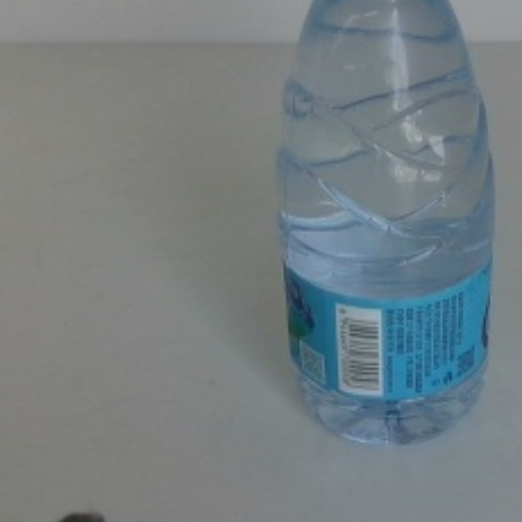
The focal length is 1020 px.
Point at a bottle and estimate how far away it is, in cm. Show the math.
Pixel: (384, 164)
Edge pixels: (278, 173), (491, 173)
Size in the image = 491 - 278 = 213 px
Real size ≈ 6.1 cm
Distance = focal length · real size / size in the image = 1020 · 6.1 / 213 = 29.2 cm
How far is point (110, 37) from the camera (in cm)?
62.3
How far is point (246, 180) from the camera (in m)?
0.485
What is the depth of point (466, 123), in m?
0.279
